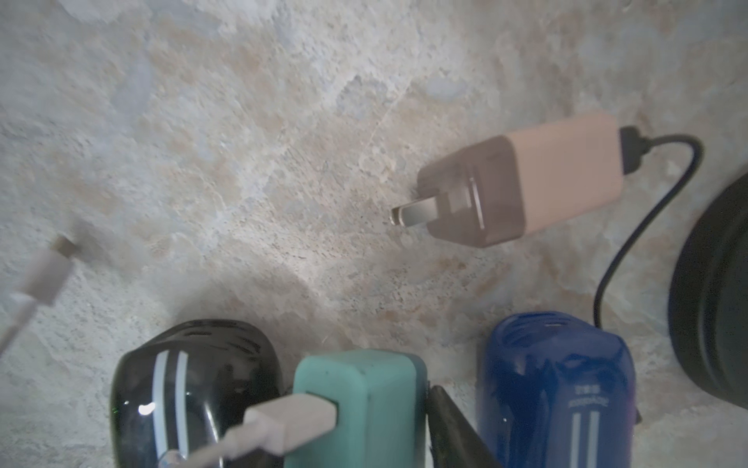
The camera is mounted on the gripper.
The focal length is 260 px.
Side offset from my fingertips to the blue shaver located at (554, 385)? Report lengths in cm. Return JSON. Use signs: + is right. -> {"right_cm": 6.5}
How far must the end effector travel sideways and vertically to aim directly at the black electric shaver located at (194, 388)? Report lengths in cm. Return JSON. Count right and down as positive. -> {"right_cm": -5.1, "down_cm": -1.7}
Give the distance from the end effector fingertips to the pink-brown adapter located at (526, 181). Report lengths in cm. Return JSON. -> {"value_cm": 8.4}
